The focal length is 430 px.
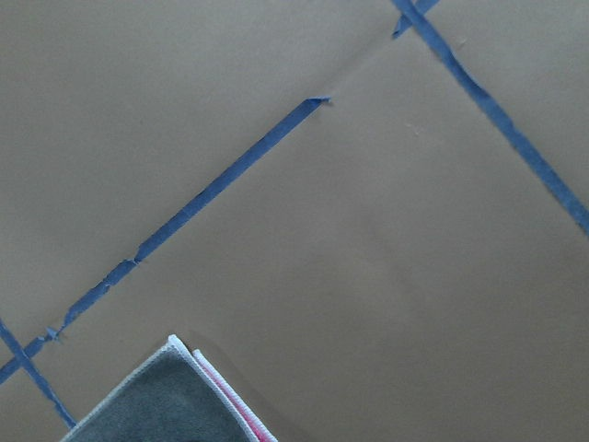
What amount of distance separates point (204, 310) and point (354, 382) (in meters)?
0.123

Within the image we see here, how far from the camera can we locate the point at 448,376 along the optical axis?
0.977 ft

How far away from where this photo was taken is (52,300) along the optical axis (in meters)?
0.342

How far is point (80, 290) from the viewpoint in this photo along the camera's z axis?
338mm

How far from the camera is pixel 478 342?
29.4 cm

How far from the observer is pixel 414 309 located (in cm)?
29.9

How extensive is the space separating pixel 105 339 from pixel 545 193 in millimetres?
340

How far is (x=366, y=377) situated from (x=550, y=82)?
0.236 m

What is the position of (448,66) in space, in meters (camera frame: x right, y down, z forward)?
(0.103, -0.103, 0.287)

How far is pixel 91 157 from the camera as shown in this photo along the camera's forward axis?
1.087 ft

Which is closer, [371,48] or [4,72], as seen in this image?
[371,48]

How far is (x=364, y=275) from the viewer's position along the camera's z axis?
303mm

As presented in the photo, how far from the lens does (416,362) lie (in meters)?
0.301

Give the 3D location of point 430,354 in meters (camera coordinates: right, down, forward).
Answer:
(0.095, 0.095, 0.299)

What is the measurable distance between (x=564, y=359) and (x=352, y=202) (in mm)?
178

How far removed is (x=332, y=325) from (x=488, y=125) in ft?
0.574

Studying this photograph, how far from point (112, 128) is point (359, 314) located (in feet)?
0.764

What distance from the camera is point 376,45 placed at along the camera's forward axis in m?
0.294

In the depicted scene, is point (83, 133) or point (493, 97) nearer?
point (493, 97)

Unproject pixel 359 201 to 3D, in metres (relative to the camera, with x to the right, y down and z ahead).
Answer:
(0.045, -0.013, 0.301)

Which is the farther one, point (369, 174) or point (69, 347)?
point (69, 347)
